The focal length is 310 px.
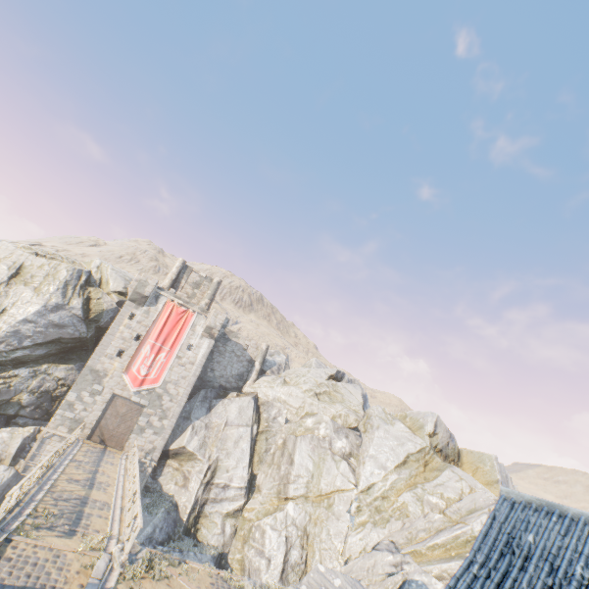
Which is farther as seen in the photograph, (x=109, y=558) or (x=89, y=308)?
(x=89, y=308)

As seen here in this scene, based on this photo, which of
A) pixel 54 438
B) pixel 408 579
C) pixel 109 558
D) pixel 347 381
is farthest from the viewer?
pixel 347 381

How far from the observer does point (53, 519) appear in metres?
11.7

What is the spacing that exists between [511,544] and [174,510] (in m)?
27.7

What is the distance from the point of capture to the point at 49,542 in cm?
1050

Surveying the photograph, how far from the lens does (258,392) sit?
34.6m

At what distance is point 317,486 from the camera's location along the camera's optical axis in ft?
82.2

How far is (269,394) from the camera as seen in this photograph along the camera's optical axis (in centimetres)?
3436

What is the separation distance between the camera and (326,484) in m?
24.9

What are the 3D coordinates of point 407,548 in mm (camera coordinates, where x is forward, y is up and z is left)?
(18390, -15259, -6755)

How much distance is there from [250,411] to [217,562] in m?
12.1

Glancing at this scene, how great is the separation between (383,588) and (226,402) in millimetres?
20644

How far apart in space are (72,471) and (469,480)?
1064 inches

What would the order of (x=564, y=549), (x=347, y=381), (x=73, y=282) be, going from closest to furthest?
(x=564, y=549) → (x=73, y=282) → (x=347, y=381)

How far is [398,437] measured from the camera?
27347 mm

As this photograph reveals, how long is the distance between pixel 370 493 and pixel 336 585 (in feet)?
32.4

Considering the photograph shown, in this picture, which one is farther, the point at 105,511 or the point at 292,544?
the point at 292,544

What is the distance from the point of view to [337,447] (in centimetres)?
2741

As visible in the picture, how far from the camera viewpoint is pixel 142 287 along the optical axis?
30.0 meters

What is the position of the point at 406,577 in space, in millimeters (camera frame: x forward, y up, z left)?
(16260, -15077, -5932)

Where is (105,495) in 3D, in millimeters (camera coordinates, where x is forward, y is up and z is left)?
(16131, -10483, 9800)

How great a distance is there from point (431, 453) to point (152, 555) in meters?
22.7

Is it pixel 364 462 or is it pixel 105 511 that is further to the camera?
pixel 364 462
